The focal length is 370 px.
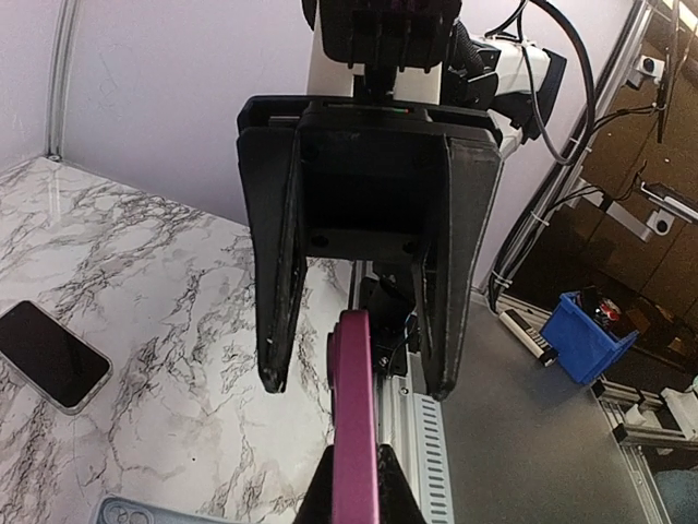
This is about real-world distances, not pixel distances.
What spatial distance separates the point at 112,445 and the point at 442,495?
32.1 centimetres

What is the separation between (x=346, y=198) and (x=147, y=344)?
31.6 cm

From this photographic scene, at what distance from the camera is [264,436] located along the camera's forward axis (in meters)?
0.32

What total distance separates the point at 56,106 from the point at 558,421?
44.23 inches

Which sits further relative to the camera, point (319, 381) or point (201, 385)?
point (319, 381)

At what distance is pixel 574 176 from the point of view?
1.930 ft

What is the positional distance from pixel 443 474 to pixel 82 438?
0.36 metres

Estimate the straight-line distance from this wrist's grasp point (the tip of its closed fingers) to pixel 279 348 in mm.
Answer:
39

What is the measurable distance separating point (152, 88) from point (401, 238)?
665 mm

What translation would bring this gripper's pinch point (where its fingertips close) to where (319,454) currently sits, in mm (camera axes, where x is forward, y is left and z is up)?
(230, 36, -125)

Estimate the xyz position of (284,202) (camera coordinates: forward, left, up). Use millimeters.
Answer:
(105, 21, 20)

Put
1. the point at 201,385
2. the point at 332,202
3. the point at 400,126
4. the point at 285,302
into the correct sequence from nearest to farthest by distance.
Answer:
1. the point at 285,302
2. the point at 400,126
3. the point at 332,202
4. the point at 201,385

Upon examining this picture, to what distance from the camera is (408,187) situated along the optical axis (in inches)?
5.45

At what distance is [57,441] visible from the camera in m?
0.22

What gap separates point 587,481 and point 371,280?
0.47 meters

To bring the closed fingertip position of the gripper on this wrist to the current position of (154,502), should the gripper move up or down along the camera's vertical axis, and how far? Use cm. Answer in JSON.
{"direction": "down", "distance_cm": 13.3}

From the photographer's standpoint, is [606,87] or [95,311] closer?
[95,311]

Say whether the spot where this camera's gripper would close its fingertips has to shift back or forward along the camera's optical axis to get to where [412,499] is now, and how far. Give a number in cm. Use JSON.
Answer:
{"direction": "back", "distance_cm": 2.7}

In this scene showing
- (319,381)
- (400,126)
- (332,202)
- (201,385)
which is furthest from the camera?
(319,381)

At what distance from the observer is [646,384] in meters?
0.77

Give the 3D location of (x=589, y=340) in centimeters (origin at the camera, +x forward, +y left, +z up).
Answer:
(57.2, -42.6, -12.8)

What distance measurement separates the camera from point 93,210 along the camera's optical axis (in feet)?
1.60

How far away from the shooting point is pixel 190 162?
640 mm

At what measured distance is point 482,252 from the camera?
27.99 inches

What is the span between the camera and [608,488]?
388 mm

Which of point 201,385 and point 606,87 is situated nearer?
point 201,385

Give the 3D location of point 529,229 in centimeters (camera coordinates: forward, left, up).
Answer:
(65.0, -33.2, 7.6)
